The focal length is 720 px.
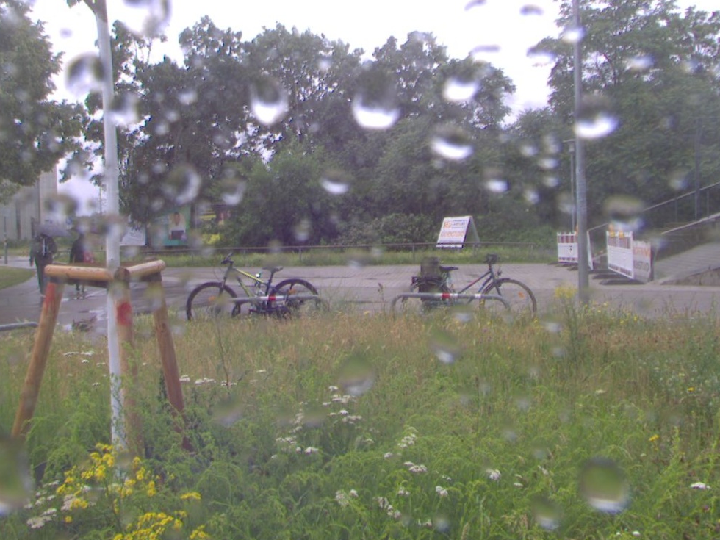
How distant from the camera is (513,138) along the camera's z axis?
46.1 m

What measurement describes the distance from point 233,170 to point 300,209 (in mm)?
4721

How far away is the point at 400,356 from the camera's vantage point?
6655mm

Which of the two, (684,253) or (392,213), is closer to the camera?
(684,253)

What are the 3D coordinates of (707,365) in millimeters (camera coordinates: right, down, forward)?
(2453, 651, 5366)

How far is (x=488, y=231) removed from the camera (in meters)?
39.8

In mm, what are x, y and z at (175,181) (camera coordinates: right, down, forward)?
(-12284, -5641, 46914)

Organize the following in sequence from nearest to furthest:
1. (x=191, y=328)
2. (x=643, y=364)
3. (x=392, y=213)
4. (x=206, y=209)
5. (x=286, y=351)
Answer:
(x=643, y=364)
(x=286, y=351)
(x=191, y=328)
(x=392, y=213)
(x=206, y=209)

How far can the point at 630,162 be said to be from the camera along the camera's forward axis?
128ft

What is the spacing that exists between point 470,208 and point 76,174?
2592cm

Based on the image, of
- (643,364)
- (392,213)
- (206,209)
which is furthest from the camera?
(206,209)

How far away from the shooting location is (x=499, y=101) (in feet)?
147

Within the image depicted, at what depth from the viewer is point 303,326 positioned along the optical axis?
7.62 m

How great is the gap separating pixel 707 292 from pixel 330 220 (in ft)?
102

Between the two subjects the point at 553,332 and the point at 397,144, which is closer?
the point at 553,332

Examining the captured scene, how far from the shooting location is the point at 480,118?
4602 cm

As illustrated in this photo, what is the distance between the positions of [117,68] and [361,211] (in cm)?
4008

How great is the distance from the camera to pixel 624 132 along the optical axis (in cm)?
3958

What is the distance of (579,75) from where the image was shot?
28.6 ft

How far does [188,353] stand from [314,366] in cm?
129

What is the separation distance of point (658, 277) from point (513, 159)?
26318 millimetres

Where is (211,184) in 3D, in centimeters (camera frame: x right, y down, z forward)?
(-989, -547, 4714)

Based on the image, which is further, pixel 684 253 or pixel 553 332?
pixel 684 253
